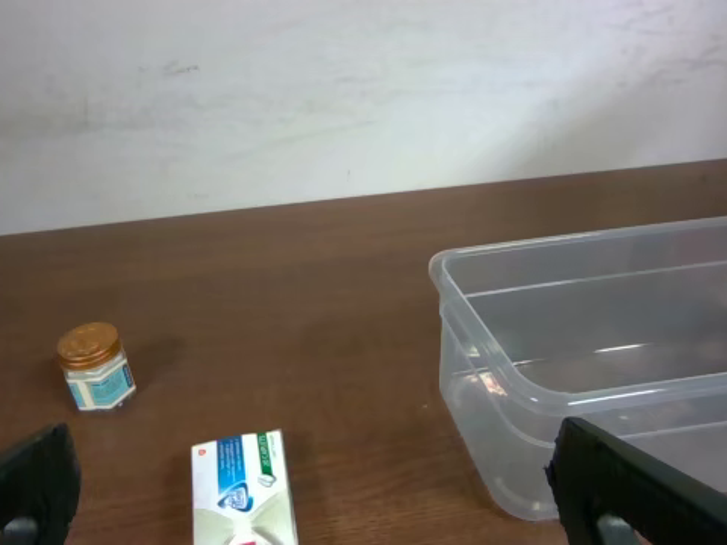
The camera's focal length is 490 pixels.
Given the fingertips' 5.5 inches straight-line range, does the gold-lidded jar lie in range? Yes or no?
No
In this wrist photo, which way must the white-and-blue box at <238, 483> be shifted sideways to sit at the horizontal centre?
Right
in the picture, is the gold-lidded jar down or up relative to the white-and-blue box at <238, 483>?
Up
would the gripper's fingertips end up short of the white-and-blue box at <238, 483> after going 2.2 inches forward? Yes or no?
Yes
